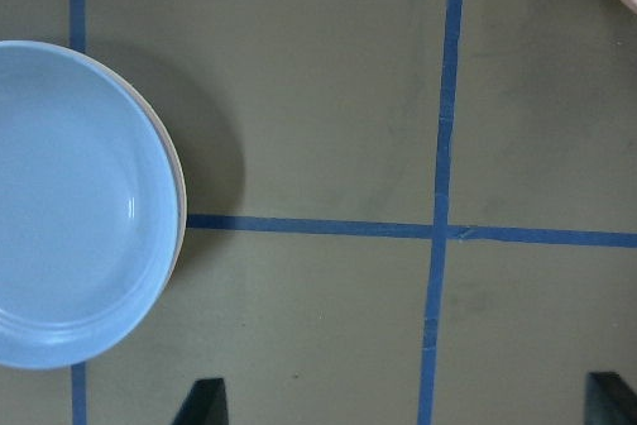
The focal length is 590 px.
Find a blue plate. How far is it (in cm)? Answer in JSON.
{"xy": [68, 189], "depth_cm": 38.9}
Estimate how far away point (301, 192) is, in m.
0.40
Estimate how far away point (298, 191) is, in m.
0.40
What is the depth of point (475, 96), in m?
0.39
